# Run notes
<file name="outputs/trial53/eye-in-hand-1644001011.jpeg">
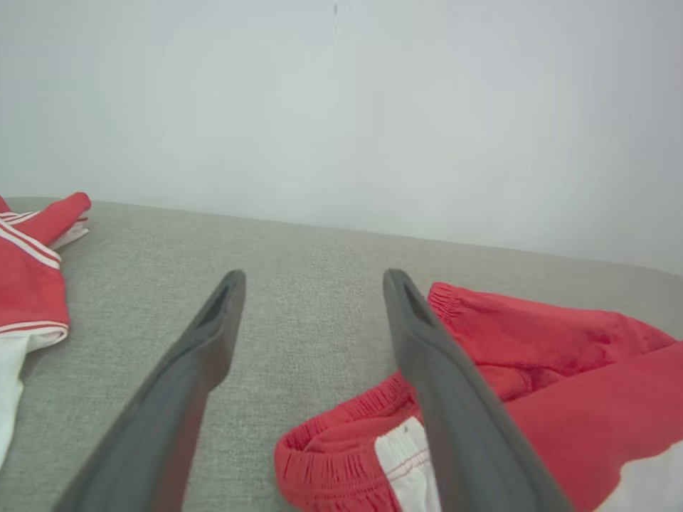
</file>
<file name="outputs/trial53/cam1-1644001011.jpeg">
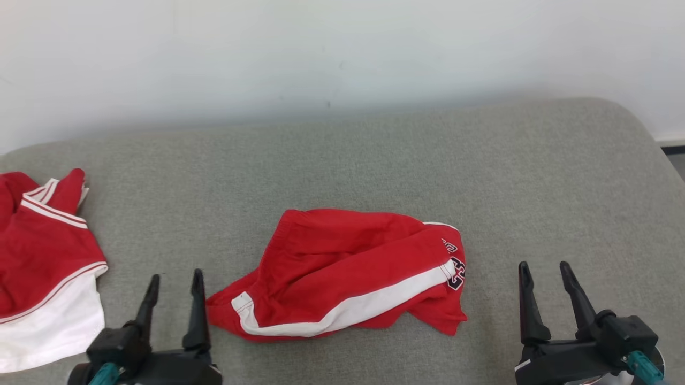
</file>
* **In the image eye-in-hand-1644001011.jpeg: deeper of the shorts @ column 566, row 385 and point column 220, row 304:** shorts @ column 566, row 385
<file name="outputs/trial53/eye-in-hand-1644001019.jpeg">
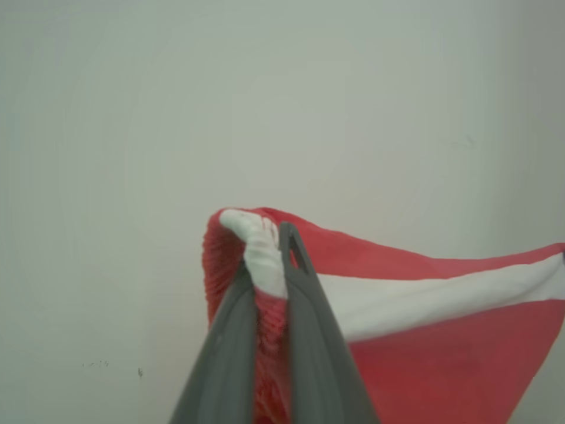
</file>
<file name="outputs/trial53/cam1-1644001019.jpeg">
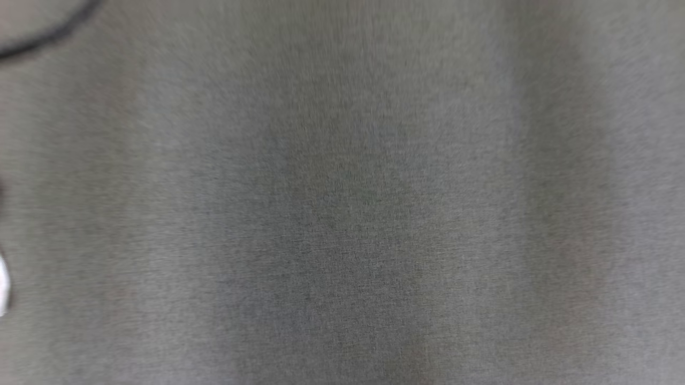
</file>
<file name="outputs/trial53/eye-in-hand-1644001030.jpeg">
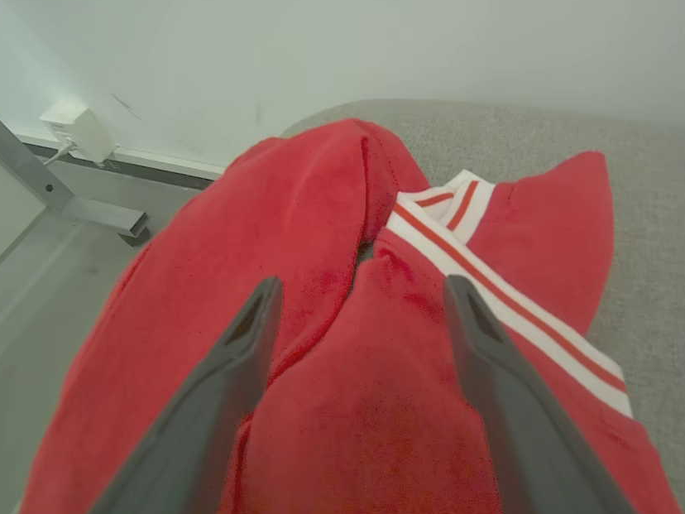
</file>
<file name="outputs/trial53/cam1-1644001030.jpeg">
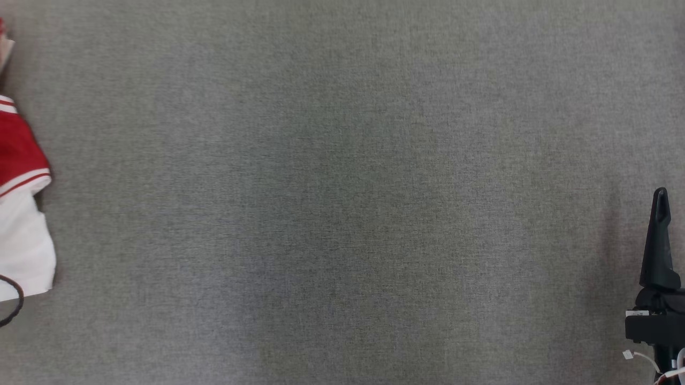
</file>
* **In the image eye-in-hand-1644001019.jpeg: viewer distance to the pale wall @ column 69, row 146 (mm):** 232
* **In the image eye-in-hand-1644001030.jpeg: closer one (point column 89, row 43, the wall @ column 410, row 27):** wall @ column 410, row 27
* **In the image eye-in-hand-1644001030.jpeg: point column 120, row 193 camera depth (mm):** 786
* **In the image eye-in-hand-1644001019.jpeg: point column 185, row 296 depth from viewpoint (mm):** 281
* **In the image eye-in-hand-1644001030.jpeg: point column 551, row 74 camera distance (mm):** 352
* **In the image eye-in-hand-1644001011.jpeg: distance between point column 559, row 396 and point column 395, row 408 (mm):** 94
